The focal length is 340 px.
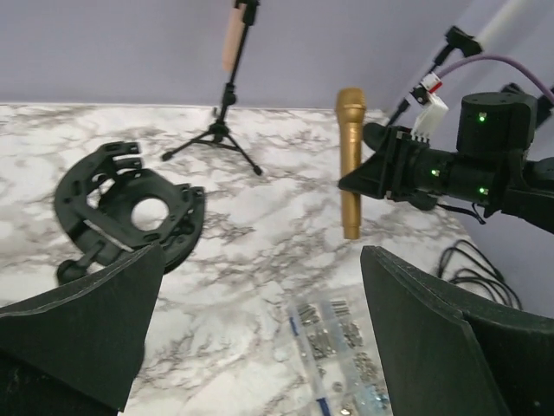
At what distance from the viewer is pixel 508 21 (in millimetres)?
653

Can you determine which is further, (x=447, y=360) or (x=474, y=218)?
(x=474, y=218)

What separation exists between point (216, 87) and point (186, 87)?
67 millimetres

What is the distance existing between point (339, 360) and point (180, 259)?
0.402m

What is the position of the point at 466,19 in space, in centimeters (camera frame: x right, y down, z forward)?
(45.9, -47.3, 82.3)

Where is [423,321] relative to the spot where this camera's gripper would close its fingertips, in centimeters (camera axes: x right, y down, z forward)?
(4.4, 1.0, -6.1)

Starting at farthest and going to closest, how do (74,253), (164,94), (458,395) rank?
(164,94) > (74,253) > (458,395)

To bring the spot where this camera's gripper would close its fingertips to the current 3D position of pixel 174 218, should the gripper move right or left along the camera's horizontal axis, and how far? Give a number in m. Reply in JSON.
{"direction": "left", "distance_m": 0.067}

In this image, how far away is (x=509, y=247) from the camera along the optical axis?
0.796m

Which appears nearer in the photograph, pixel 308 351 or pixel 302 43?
pixel 308 351

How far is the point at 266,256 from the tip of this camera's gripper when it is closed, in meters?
0.465

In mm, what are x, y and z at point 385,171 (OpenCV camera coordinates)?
(143, -55, 454)

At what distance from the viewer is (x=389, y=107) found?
105.8 cm

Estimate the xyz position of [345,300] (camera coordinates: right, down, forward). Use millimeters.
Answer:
(121, 159, 614)

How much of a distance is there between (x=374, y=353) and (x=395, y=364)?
1.694 ft

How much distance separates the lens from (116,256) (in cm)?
23.7

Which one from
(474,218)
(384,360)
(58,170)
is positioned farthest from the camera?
(474,218)

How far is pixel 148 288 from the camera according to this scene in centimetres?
12.9

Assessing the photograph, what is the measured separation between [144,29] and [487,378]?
694 mm

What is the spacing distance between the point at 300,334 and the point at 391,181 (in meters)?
0.263

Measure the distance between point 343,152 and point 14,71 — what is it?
1.877ft

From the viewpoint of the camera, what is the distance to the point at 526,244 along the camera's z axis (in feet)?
2.502

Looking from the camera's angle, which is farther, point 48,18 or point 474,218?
point 474,218

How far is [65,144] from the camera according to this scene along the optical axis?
23.37 inches

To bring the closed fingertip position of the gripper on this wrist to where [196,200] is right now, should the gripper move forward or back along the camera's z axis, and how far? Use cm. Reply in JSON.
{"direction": "forward", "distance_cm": 10.8}

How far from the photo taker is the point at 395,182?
0.449m

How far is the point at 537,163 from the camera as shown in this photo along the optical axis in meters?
0.369
